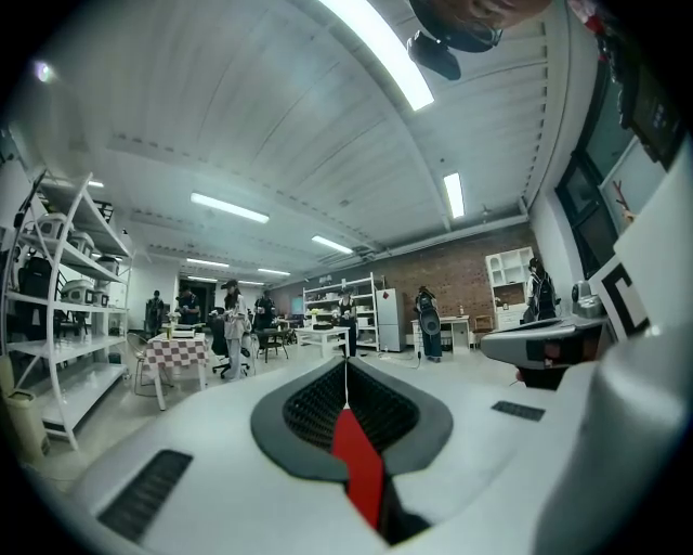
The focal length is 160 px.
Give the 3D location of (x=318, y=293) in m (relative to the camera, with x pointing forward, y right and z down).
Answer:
(5.513, -0.870, 0.559)

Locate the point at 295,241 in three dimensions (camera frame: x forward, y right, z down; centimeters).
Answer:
(412.3, -129.0, -93.9)

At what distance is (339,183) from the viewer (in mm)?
2299

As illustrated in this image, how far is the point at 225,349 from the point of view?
229.2 cm

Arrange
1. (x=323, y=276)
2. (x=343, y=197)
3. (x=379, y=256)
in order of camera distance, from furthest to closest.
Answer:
(x=323, y=276), (x=379, y=256), (x=343, y=197)

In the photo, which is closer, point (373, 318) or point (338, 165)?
point (338, 165)

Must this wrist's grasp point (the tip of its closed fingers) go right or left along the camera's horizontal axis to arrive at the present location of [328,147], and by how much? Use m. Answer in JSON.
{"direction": "left", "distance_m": 0.197}

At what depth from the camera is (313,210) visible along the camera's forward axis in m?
2.889

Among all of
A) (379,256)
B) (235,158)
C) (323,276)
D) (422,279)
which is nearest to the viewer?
(235,158)

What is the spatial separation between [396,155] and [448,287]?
121.88 inches

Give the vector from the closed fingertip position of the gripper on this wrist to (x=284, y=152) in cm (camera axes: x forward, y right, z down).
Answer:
(153.7, -74.3, -158.4)

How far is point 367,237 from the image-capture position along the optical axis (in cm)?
421.0

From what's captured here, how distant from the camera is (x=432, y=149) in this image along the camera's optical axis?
5.354 feet

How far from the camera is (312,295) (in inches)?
219.11

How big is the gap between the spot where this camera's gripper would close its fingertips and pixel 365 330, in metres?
4.759

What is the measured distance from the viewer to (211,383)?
1.792m

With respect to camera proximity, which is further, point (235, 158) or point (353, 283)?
point (353, 283)

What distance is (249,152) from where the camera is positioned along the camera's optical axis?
1536 mm

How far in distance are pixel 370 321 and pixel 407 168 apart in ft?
11.631

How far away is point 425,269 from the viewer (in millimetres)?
3928

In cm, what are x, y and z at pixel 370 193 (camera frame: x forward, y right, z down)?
(256.2, 44.9, -141.3)

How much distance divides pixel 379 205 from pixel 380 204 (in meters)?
0.038

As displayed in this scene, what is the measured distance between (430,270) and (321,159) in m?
3.455

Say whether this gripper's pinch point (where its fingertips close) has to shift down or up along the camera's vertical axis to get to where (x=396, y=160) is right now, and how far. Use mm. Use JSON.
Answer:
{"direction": "up", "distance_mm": 1629}

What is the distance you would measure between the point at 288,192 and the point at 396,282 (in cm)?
344.5

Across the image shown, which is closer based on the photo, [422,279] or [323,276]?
[422,279]

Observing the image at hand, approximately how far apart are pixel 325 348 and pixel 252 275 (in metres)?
4.532
